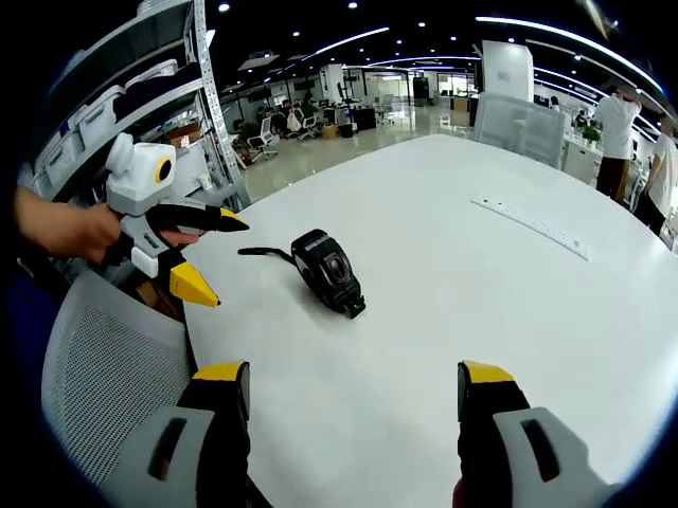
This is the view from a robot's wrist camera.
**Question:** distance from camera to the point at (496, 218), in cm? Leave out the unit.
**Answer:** 36.9

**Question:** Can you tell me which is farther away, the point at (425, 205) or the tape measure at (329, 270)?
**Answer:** point at (425, 205)

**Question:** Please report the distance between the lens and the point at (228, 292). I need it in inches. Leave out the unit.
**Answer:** 13.0

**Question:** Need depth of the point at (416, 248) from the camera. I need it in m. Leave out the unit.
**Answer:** 0.340

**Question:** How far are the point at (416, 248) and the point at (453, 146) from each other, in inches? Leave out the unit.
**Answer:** 26.2

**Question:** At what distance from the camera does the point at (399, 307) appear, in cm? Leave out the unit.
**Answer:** 26.7

